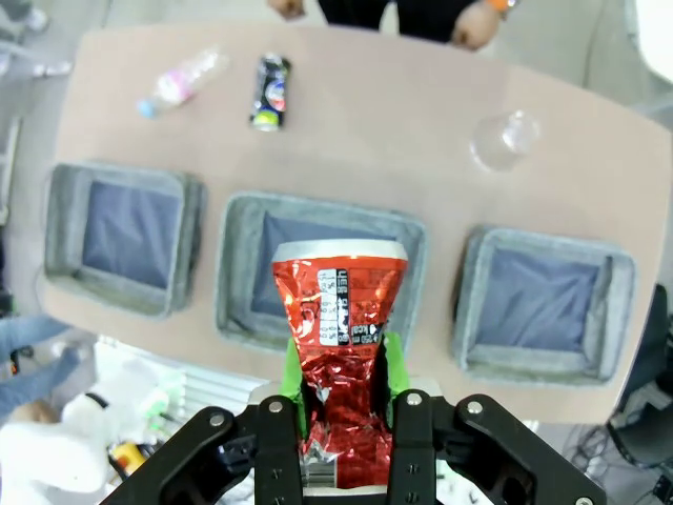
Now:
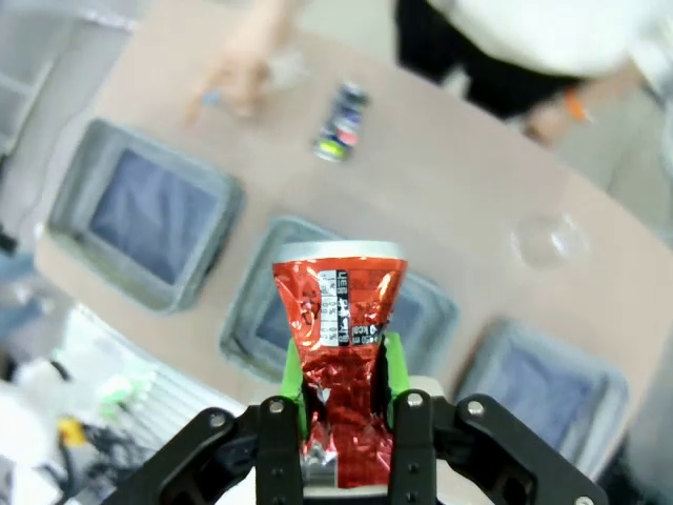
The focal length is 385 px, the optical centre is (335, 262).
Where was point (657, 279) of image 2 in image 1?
[637, 149]
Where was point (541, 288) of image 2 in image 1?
[512, 188]
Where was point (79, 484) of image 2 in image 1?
hidden
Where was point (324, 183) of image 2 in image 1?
[271, 152]
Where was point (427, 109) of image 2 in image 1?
[347, 53]
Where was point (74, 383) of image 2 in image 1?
[113, 408]
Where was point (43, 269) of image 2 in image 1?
[55, 314]
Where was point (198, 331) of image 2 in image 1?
[202, 323]
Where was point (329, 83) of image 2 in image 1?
[252, 60]
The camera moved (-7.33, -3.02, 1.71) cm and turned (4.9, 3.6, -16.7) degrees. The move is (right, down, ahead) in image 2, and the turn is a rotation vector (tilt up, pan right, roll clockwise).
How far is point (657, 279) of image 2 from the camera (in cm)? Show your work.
Match in image 1: (637, 149)
Lens distortion: too large to triangulate
Depth ≈ 55.4 cm
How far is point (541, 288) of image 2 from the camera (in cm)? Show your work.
Match in image 1: (512, 188)
Lens distortion: too large to triangulate
Depth ≈ 56.4 cm
